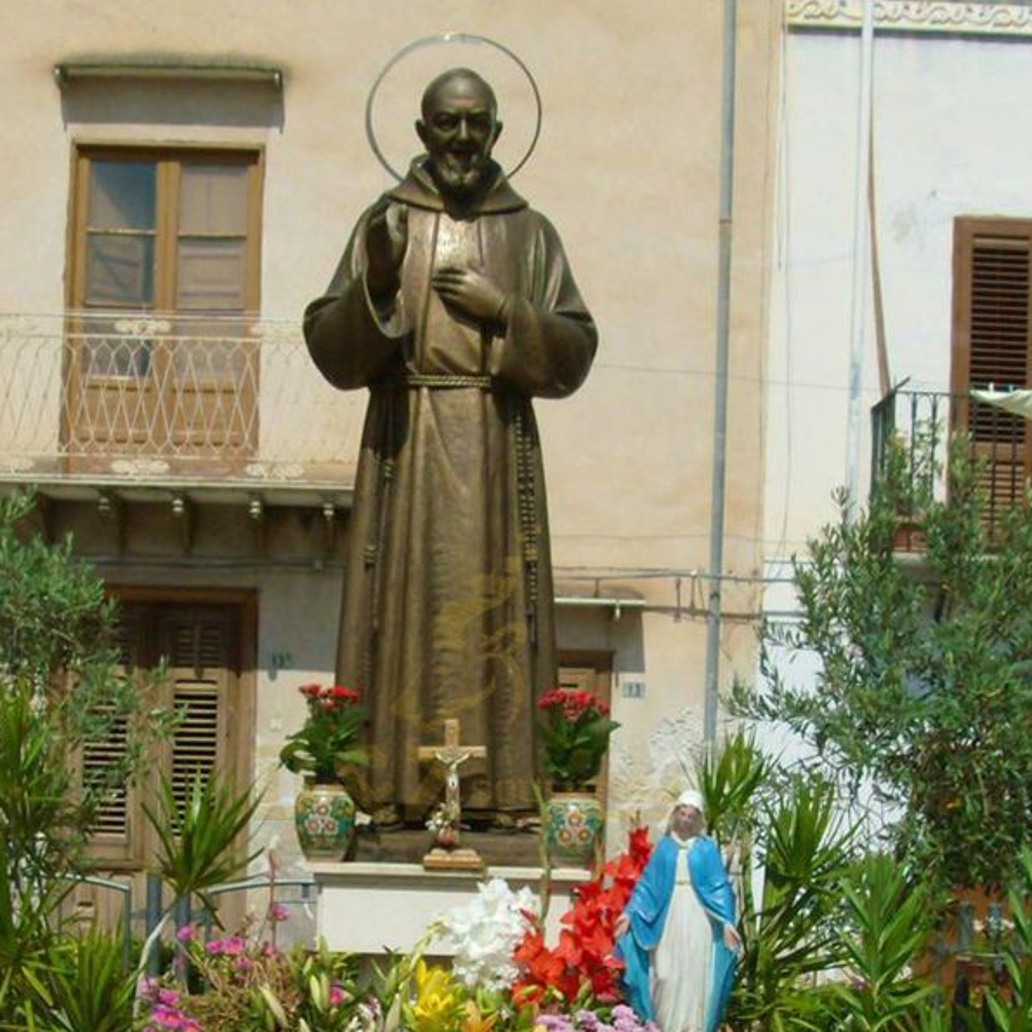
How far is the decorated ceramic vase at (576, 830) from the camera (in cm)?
715.0
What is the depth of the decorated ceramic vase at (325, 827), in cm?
715.2
